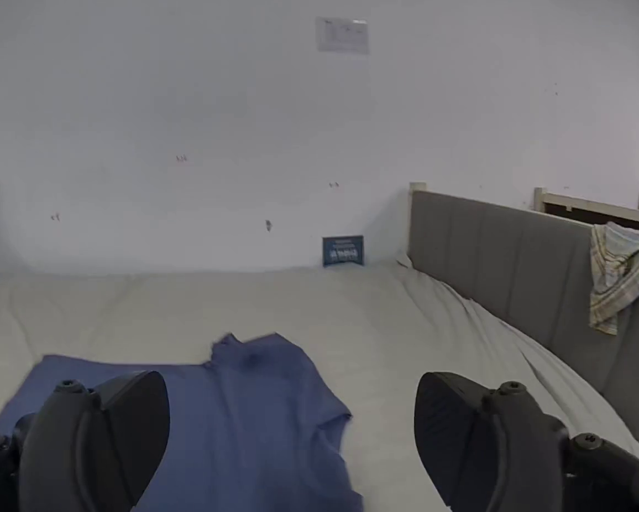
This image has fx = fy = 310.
[request] Find the distance between the spot at (x=355, y=289) and the camera. Answer in a sentence.
[reply] The spot at (x=355, y=289) lies at roughly 40.3 inches from the camera.
[request] Find the distance between the spot at (x=310, y=94) and the camera. Answer in a sentence.
[reply] The spot at (x=310, y=94) lies at roughly 45.0 inches from the camera.
[request] Find the distance between the spot at (x=393, y=214) and the camera. Answer in a sentence.
[reply] The spot at (x=393, y=214) lies at roughly 52.6 inches from the camera.
[request] Find the distance between the spot at (x=88, y=288) and the camera. Answer in a sentence.
[reply] The spot at (x=88, y=288) lies at roughly 37.2 inches from the camera.
[request] Find the distance between the spot at (x=151, y=174) and the camera. Answer in a sentence.
[reply] The spot at (x=151, y=174) lies at roughly 43.5 inches from the camera.
[request] Find the distance between the spot at (x=260, y=424) and the camera. Answer in a sentence.
[reply] The spot at (x=260, y=424) lies at roughly 18.3 inches from the camera.
[request] From where this photo was taken, how far away is the spot at (x=281, y=246)? Answer in a sentence.
[reply] The z-distance from the camera to the spot at (x=281, y=246) is 50.5 inches.
[request] Measure how far the spot at (x=310, y=94) and the spot at (x=355, y=289) are from each other. Answer in a sentence.
[reply] The spot at (x=355, y=289) lies at a distance from the spot at (x=310, y=94) of about 30.3 inches.
